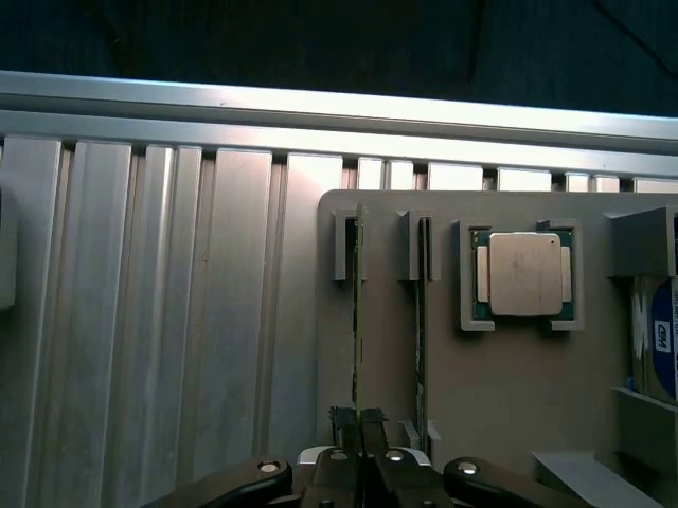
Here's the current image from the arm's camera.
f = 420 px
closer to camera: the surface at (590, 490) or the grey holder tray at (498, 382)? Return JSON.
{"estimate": "surface at (590, 490)"}
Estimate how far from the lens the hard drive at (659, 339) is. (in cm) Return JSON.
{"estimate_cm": 20}
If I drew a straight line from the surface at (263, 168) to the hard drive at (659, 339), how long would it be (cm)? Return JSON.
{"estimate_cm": 22}
